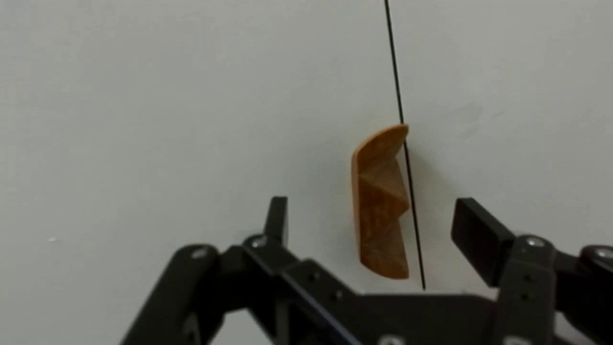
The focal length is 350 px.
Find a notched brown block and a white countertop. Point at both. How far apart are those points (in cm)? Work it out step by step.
Notched brown block: pixel (380, 206), depth ≈ 15.9 cm
White countertop: pixel (144, 120), depth ≈ 17.3 cm
Gap in the image plane ≈ 12.1 cm
Depth gap = 17.3 − 15.9 = 1.4 cm
Distance = √(gap in the image plane² + depth gap²) = √(12.1² + 1.4²) = 12.2 cm
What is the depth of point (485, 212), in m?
0.143
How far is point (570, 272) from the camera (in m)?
0.112
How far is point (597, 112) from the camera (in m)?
0.170
